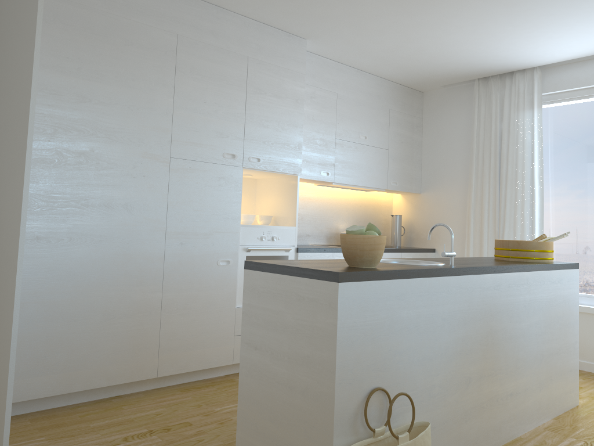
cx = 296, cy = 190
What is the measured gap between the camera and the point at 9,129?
2221 millimetres

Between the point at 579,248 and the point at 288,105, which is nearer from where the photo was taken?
the point at 288,105

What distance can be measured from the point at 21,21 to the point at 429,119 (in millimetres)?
4419

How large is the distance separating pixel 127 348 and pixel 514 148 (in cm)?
383

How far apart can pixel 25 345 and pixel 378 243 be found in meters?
2.06

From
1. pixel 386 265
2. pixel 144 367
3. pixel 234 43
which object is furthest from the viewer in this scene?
pixel 234 43

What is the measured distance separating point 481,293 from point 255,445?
1328 mm

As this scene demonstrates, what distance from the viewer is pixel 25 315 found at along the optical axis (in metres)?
2.85

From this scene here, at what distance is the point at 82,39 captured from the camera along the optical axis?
10.2 ft

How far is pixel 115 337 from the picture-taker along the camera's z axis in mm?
3177

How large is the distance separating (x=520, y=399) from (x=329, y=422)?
1532 mm

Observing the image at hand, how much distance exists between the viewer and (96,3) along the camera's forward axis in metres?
3.16

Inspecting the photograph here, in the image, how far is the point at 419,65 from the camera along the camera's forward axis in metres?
4.89

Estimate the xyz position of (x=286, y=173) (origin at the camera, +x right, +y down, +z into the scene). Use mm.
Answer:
(-87, -135, 4181)

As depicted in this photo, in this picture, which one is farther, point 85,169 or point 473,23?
point 473,23

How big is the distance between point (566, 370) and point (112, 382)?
289 centimetres

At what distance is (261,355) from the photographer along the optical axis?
223cm

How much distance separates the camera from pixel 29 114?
6.57 ft

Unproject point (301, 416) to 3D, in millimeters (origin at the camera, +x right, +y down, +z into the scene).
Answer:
(17, 889, 2022)

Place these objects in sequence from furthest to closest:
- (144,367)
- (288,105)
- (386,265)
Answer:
(288,105) > (144,367) > (386,265)

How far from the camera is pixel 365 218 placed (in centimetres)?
569

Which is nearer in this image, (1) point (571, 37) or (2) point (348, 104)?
(1) point (571, 37)

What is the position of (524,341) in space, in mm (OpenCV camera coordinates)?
(1307, 864, 2947)
